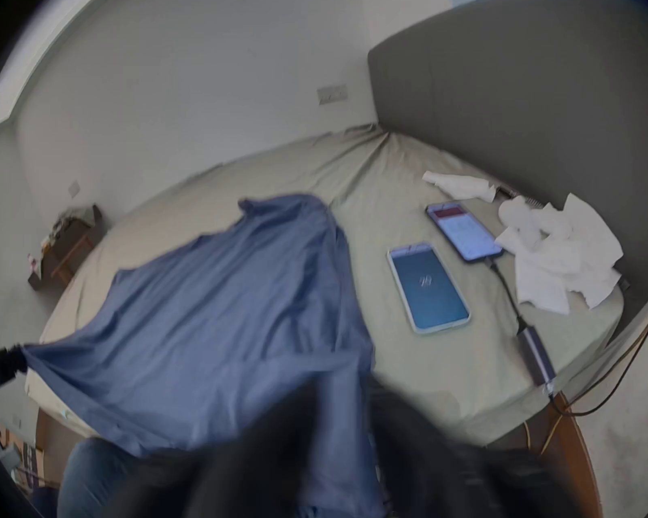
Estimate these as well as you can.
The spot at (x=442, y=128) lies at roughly 616 millimeters from the camera.
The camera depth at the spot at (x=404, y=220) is 401 millimeters.
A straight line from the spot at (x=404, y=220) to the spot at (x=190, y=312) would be 406 millimeters long.
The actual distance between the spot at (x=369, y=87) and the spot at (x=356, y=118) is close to 220 millimeters.
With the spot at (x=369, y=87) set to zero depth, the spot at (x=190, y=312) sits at -795 millimeters.
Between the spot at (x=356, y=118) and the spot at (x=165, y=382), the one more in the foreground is the spot at (x=165, y=382).
